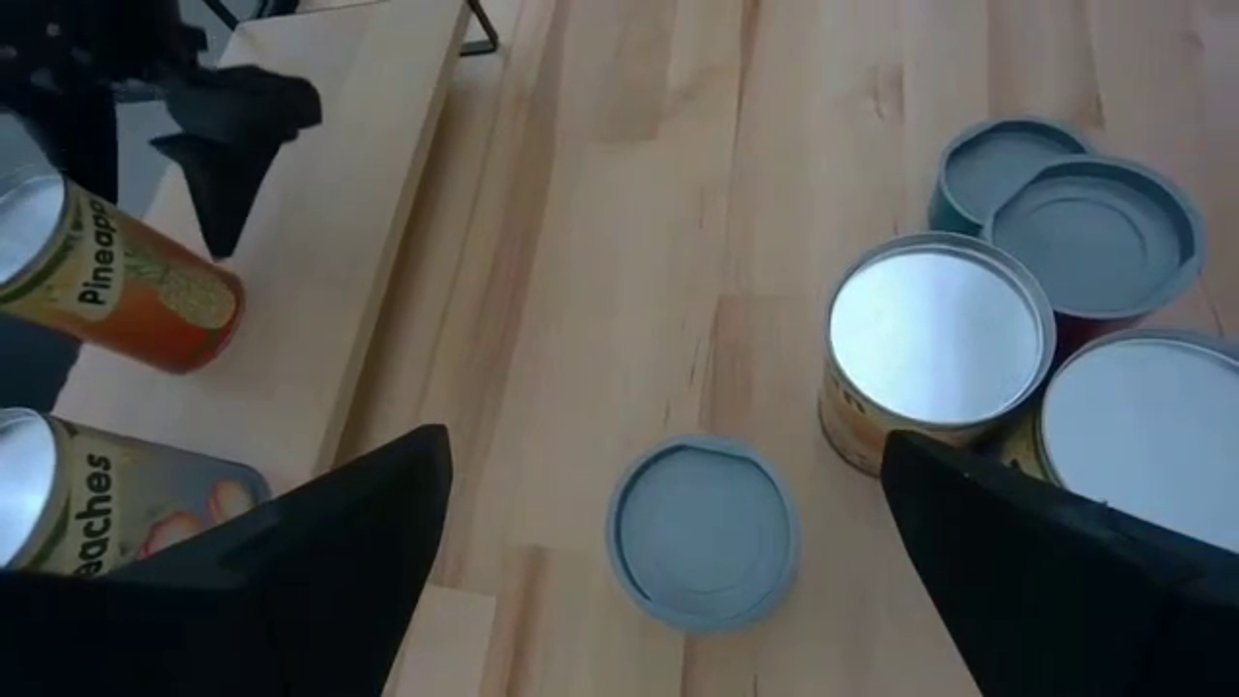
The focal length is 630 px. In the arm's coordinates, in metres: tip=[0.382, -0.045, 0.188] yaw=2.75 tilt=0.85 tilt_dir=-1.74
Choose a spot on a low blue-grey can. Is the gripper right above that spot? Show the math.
Low blue-grey can: pixel (701, 533)
Spot straight below the gripper: (739, 565)
Error right in the picture ≈ -0.011 m
Error up in the picture ≈ 0.012 m
Picture right, in the arm's axes = (cos(yaw), sin(yaw)) = (cos(2.75), sin(2.75)) = (-0.924, 0.382)
Picture up, in the arm's axes = (-sin(yaw), cos(yaw)) = (-0.382, -0.924)
Move = error right * picture right + error up * picture up = -0.011 * (-0.924, 0.382) + 0.012 * (-0.382, -0.924) = (0.006, -0.015) m
New position = tip + move = (0.382, -0.045) + (0.006, -0.015) = (0.388, -0.060) m
Distance to move = sqrt(0.006^2 + (-0.015)^2) = 0.016 m
Lined up (within 0.02 m)? 0.016 < 0.02, so yes
